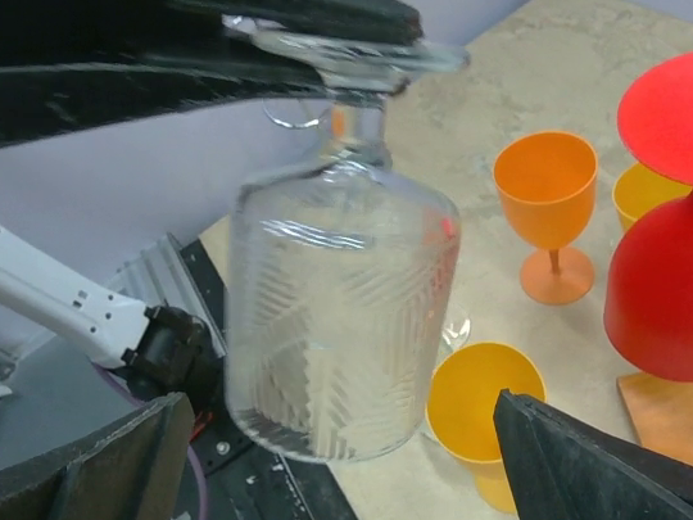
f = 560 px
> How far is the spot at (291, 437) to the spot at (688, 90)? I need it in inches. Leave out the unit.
8.2
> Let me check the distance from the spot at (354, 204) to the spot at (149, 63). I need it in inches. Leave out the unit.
2.6
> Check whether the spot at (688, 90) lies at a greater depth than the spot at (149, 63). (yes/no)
Yes.
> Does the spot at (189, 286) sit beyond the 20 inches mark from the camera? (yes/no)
Yes.
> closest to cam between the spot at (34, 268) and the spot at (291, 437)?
spot at (291, 437)
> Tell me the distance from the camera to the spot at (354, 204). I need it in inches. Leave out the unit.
5.6
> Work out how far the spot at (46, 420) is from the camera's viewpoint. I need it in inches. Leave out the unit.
28.5
